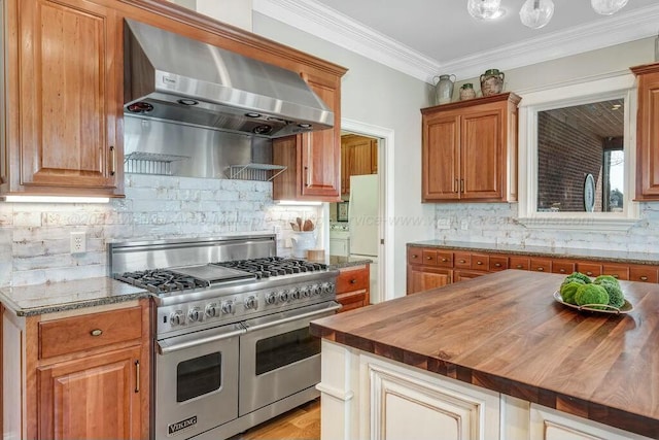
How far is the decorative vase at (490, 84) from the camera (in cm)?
421.9
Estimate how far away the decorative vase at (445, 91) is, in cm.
460.5
